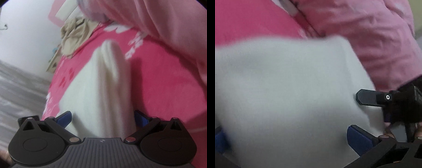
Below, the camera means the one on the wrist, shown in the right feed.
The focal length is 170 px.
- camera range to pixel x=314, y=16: 384 mm
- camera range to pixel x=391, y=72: 350 mm
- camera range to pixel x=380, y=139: 94 mm
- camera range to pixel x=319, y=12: 370 mm
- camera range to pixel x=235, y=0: 210 mm
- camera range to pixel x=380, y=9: 335 mm
